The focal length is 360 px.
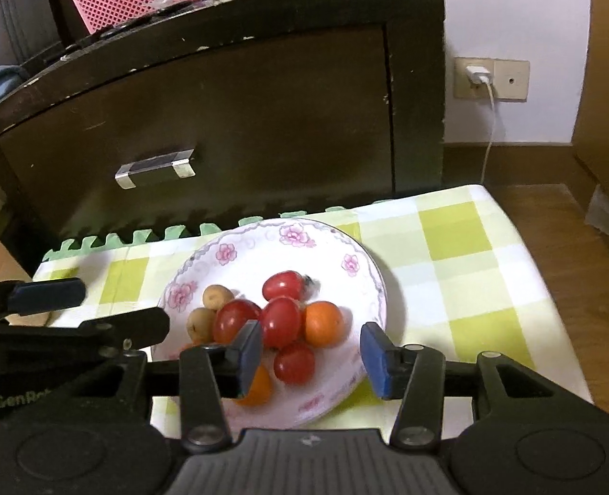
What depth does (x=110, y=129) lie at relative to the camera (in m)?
0.304

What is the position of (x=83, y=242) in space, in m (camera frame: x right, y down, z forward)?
(-0.295, -0.006, 0.412)

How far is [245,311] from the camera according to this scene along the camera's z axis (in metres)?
0.248

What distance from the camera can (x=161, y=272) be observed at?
35.0 cm

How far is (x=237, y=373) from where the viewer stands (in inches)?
3.79

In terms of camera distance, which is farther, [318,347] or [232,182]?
[232,182]

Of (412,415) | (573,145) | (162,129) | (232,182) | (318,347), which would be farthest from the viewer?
(573,145)

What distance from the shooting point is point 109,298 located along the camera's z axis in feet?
1.118

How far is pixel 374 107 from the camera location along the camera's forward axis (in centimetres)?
28.1

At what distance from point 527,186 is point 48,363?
93.5cm

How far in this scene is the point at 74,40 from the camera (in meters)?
0.466

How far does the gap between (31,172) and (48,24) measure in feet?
1.089

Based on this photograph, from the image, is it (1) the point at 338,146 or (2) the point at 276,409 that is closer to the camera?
(2) the point at 276,409

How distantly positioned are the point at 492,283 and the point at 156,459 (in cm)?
27.6

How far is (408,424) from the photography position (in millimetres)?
61

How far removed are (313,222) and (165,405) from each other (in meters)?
0.197

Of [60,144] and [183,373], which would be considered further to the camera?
[60,144]

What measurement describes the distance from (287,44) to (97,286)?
31.9 cm

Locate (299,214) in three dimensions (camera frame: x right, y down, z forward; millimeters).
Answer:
(-5, -34, 362)

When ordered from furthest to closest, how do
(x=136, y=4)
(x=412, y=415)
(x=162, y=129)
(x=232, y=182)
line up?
(x=136, y=4) > (x=232, y=182) > (x=162, y=129) > (x=412, y=415)

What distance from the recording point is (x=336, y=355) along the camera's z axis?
0.246 metres

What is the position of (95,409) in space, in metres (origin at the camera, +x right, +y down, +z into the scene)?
(-0.042, 0.033, 0.058)

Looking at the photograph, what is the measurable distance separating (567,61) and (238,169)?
2.411ft
